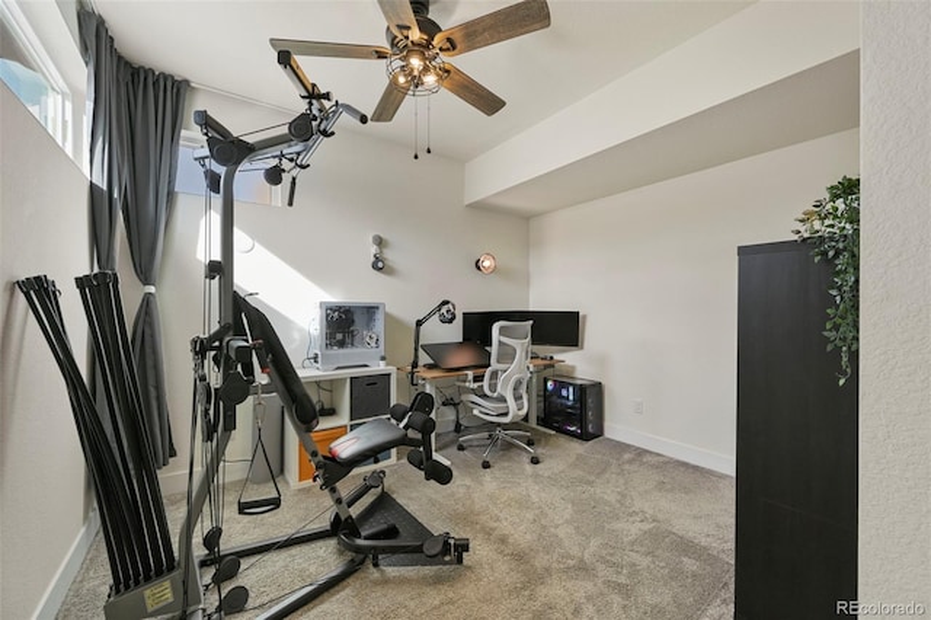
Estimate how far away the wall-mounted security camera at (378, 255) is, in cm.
359.8
